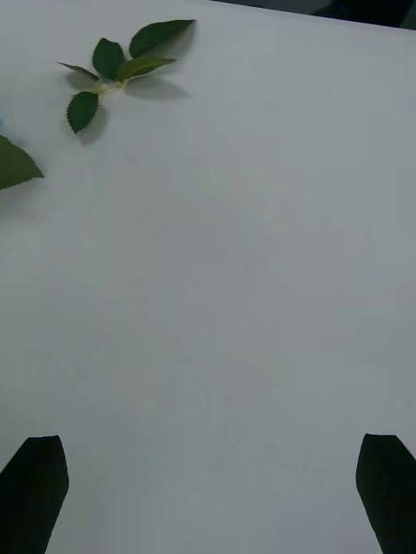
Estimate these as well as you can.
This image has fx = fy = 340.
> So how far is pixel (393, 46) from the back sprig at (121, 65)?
That's roughly 244 millimetres.
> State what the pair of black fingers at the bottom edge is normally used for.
Gripping and picking up objects.
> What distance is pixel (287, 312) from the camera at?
It's 251 millimetres away.
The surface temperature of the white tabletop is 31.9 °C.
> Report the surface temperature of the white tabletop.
The white tabletop's surface temperature is 31.9 °C.
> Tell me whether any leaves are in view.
Yes, there are.
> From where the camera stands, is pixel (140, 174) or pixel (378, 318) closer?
Pixel (378, 318) is closer to the camera.
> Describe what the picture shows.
A mostly bare white surface has a sprig of green leaves near the top left and part of another leaf at the left edge, with two dark gripper fingers at the bottom.
